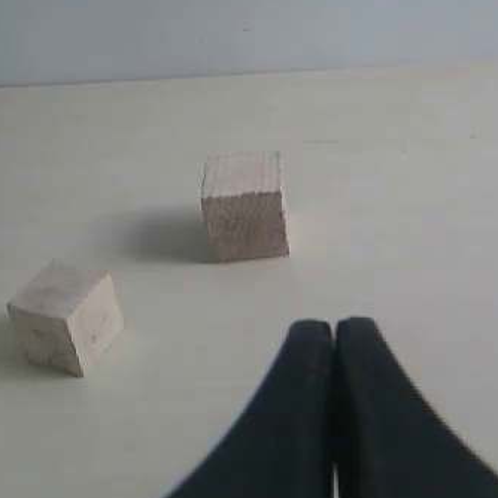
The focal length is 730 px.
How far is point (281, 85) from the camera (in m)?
0.685
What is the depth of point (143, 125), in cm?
64.0
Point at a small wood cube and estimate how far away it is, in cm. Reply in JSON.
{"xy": [66, 313], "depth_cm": 37.7}
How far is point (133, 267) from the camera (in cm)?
47.1
